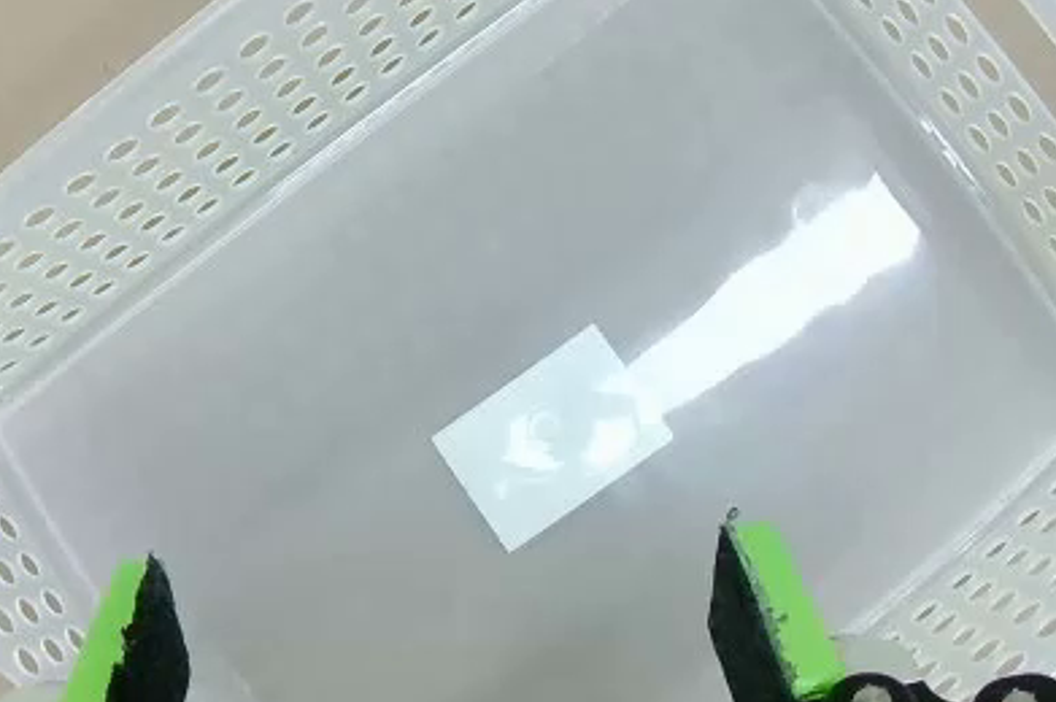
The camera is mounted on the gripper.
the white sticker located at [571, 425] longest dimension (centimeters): 4.9
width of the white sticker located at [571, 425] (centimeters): 3.4
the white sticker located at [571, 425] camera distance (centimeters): 23.7
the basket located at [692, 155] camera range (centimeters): 24.2
